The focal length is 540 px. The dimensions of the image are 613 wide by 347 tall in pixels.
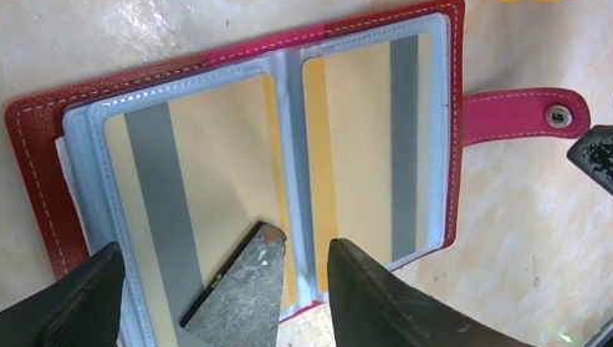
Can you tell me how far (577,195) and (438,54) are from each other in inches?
5.83

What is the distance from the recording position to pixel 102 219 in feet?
0.477

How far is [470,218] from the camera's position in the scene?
25.6cm

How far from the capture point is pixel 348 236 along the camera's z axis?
20.1 centimetres

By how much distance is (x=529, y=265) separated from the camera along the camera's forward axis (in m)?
0.296

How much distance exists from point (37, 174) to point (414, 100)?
130 mm

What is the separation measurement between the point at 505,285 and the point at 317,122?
0.163 metres

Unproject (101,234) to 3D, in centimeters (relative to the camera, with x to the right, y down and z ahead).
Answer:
(-5.9, 1.7, 14.7)

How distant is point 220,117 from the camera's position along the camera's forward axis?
0.158m

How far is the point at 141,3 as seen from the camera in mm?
143

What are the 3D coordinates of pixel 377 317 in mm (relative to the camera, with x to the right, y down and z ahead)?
(12, 26, 100)

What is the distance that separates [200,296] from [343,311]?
62 mm

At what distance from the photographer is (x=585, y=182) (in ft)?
0.992

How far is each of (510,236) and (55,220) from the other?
0.218 metres

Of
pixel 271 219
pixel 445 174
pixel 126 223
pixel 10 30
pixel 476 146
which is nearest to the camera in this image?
pixel 10 30

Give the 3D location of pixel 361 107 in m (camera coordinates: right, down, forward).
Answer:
(0.018, -0.022, 0.188)

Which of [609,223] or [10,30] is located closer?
[10,30]

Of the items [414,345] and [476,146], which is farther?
[476,146]

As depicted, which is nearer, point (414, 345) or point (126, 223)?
point (414, 345)

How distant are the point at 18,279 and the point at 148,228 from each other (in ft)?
0.131

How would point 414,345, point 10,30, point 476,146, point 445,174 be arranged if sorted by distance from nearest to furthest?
point 414,345
point 10,30
point 445,174
point 476,146

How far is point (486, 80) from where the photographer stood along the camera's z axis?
0.235 metres

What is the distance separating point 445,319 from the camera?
0.310ft
